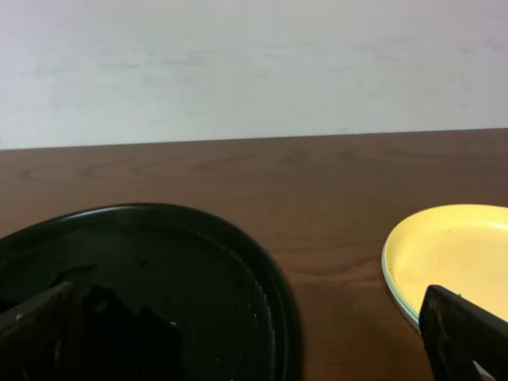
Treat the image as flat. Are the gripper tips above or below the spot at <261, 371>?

above

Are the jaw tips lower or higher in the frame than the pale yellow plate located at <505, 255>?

lower

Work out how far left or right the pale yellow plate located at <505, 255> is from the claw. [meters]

0.239 meters right

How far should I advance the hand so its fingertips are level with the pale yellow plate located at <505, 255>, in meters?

0.192 meters

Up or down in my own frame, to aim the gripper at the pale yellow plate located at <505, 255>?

down

